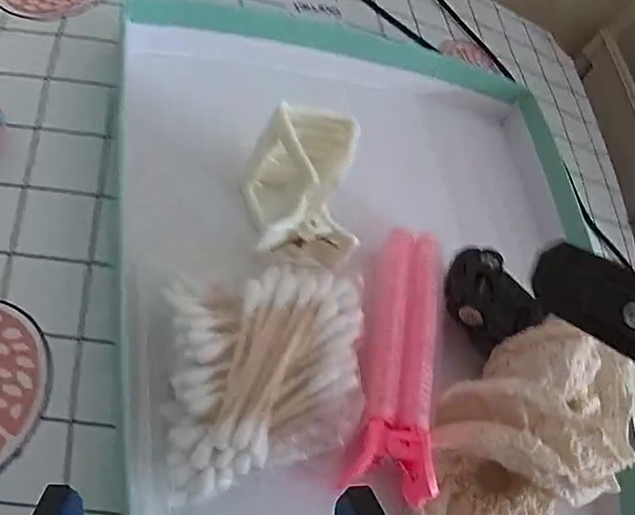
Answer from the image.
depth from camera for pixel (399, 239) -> Approximately 23.4 cm.
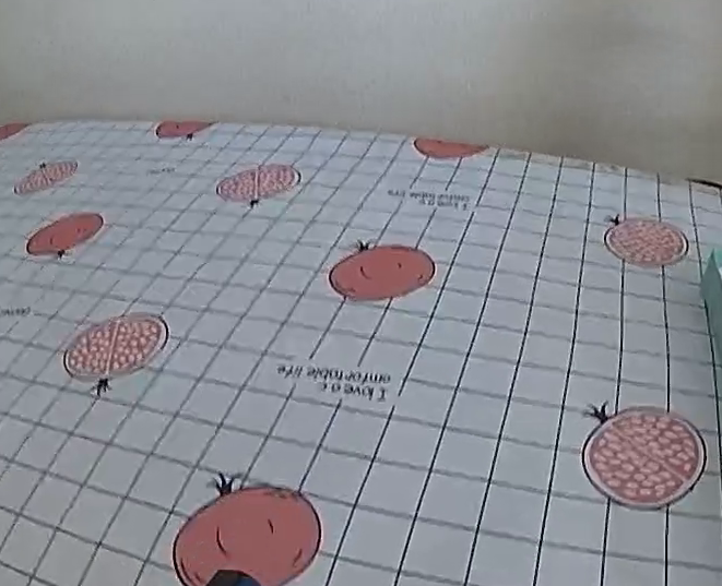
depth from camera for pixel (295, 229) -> Approximately 51.3 cm.
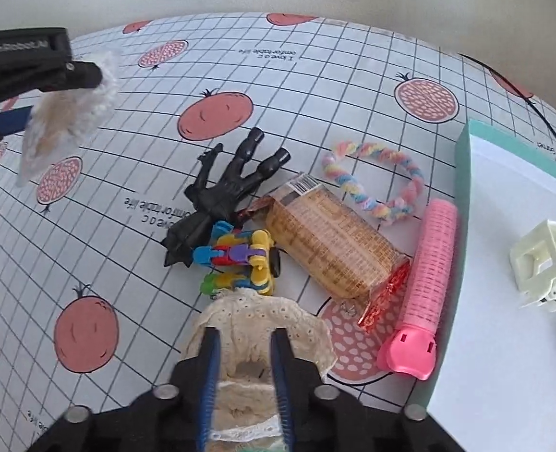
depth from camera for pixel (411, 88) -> Approximately 24.5 cm.
